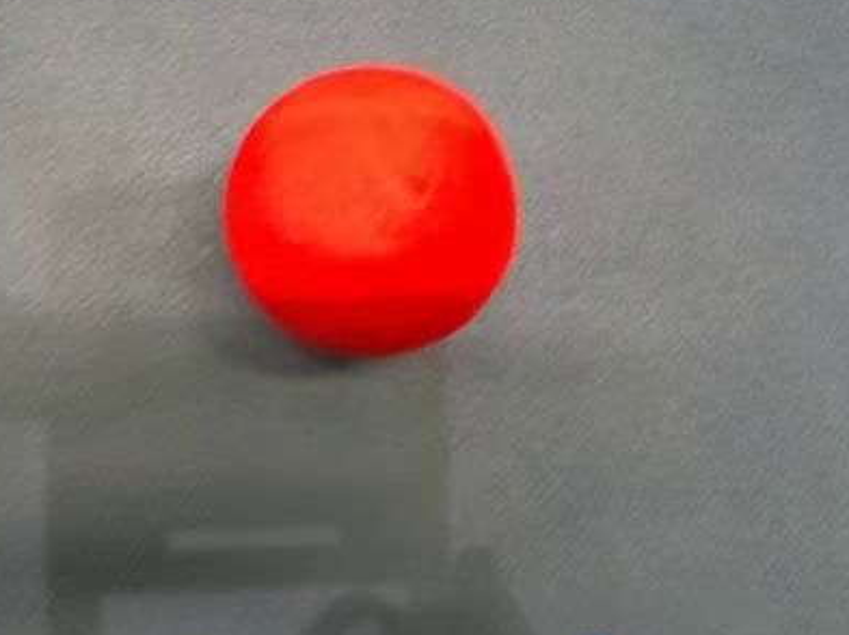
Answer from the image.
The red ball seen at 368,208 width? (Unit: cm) 3.3 cm
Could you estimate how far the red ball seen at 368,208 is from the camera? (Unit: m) 0.080 m
